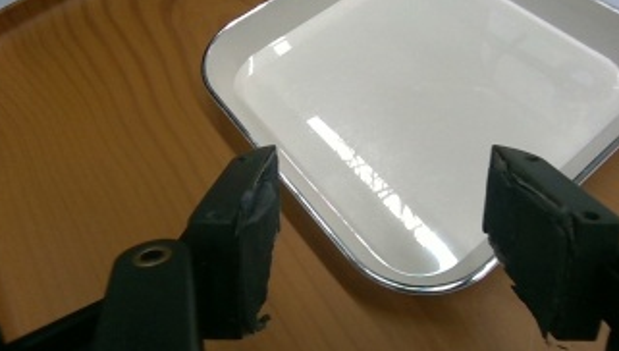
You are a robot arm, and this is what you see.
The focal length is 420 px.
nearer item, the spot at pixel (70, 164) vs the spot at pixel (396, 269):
The spot at pixel (396, 269)
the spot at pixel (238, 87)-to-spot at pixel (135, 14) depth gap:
1.8 inches
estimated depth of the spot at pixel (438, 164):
6.3 inches
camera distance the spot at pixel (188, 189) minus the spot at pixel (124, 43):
-2.0 inches
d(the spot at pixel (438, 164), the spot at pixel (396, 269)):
1.8 inches
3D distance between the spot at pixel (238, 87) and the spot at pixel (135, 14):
3.7 inches
